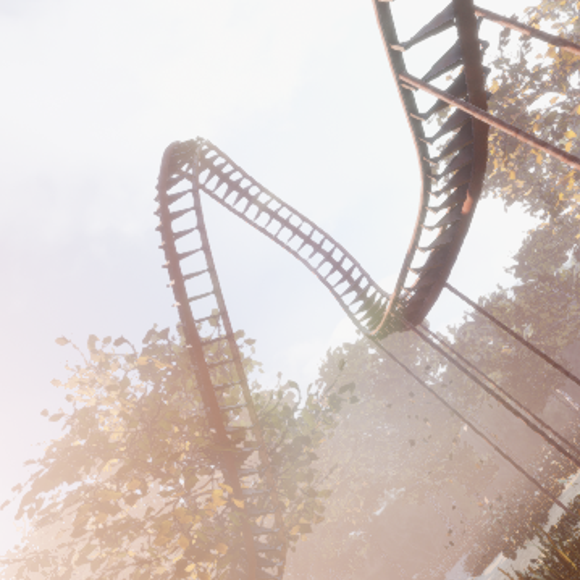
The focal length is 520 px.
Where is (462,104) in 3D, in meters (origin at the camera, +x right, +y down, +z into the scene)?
(3.14, -3.41, 9.07)

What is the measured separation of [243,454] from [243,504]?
1.73 meters

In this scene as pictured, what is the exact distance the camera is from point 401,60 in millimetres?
9553

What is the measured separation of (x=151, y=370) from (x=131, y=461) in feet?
17.6

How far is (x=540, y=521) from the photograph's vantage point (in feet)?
99.2

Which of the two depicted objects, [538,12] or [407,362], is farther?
[407,362]

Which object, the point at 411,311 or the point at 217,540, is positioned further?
the point at 217,540

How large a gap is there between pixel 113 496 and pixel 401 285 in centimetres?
1343

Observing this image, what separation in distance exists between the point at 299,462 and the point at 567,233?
59.2m

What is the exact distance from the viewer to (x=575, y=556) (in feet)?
50.8

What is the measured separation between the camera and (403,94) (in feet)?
33.3

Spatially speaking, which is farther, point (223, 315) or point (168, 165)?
point (168, 165)

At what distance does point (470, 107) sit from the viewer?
899 centimetres

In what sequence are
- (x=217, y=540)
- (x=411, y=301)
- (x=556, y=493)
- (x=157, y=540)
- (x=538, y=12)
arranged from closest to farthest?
(x=411, y=301) → (x=157, y=540) → (x=217, y=540) → (x=556, y=493) → (x=538, y=12)

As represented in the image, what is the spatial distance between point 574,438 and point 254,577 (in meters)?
31.7

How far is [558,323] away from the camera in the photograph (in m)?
70.7

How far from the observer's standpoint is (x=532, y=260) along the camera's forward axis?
241ft

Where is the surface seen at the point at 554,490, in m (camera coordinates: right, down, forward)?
(15.57, 11.48, 32.33)

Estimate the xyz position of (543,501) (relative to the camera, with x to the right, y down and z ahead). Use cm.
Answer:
(1500, 1222, 3262)

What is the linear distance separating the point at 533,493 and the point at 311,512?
80.8 feet

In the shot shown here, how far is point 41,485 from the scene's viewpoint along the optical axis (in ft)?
75.7

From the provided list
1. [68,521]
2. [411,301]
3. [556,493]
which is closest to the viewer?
[411,301]

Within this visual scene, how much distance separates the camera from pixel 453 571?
6436 cm
